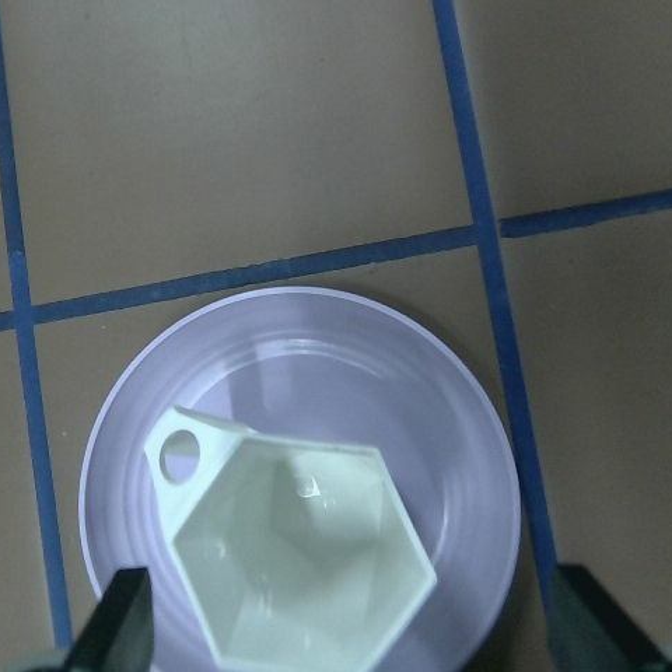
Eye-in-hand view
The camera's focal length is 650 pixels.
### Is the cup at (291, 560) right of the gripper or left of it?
left

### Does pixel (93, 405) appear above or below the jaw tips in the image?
above

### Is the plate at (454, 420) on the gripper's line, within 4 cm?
nope

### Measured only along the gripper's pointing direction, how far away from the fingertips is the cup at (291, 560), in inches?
roughly 5.5 in

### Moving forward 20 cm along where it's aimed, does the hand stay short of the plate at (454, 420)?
nope

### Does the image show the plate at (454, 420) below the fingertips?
nope

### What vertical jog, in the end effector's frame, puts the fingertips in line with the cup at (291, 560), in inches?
down: 2.5 in

